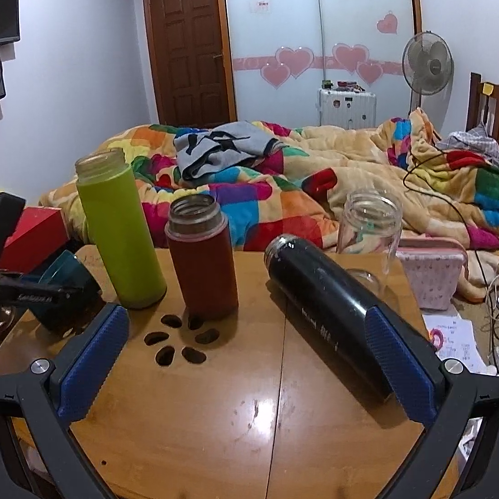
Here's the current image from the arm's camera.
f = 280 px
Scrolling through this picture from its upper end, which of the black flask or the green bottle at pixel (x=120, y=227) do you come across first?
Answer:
the green bottle
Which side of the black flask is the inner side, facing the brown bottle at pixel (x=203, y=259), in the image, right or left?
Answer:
left
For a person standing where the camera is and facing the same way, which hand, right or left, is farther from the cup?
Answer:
right
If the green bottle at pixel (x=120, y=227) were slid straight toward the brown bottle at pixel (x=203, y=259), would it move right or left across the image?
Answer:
right
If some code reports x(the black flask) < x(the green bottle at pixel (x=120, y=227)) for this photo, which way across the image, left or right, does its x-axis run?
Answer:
left
